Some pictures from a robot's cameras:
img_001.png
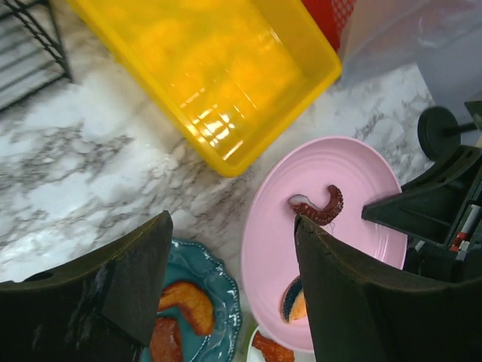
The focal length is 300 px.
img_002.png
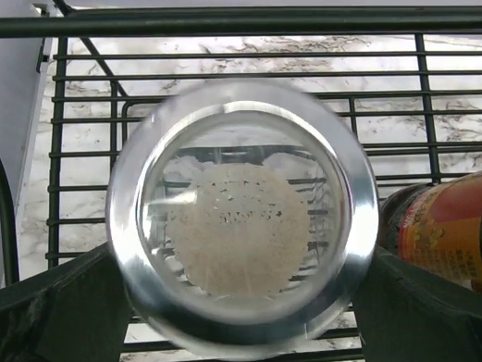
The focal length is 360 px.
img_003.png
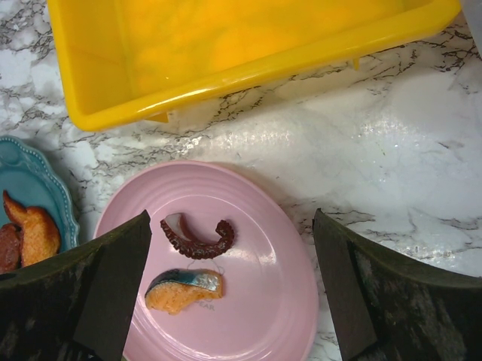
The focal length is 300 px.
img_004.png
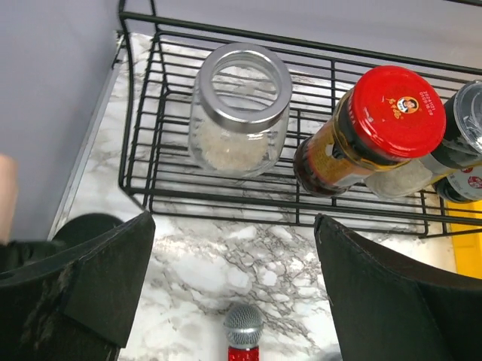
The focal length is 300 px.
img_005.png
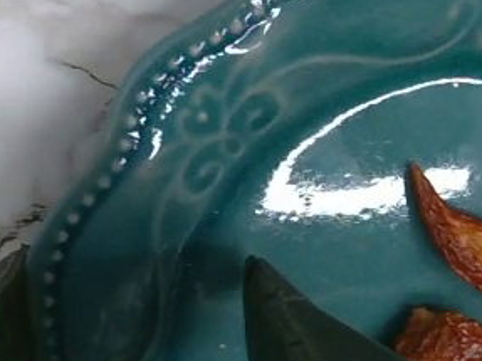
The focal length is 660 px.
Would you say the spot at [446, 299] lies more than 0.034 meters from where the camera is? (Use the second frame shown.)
Yep.
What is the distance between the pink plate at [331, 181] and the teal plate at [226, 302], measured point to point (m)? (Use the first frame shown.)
Around 0.201 meters, point to point.
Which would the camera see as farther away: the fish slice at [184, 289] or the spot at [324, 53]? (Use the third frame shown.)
Probably the fish slice at [184, 289].
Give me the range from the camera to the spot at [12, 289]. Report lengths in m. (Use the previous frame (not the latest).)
Depth: 0.061 meters.
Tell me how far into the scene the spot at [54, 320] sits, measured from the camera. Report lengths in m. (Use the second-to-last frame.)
Its depth is about 0.074 meters.
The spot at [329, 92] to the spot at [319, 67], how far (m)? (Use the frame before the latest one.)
About 0.046 meters, straight-line.
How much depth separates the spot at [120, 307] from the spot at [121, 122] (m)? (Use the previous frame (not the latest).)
Estimated 0.335 meters.
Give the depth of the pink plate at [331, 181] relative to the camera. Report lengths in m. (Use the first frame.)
Somewhere near 0.293 meters.
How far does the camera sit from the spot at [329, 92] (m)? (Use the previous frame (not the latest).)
0.513 meters from the camera.
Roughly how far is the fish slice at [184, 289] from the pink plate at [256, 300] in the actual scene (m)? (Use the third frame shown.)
Around 0.061 meters, point to point.
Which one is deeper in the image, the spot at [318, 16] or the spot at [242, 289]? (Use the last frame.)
Farther: the spot at [242, 289]
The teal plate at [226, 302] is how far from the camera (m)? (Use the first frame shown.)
It's roughly 0.368 meters from the lens.
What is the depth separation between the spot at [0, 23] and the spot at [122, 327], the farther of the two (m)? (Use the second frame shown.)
The spot at [122, 327] is 0.029 meters farther back.
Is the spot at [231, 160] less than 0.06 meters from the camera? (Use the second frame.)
Nope.
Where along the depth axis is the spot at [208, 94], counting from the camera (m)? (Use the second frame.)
It's about 0.109 meters away.
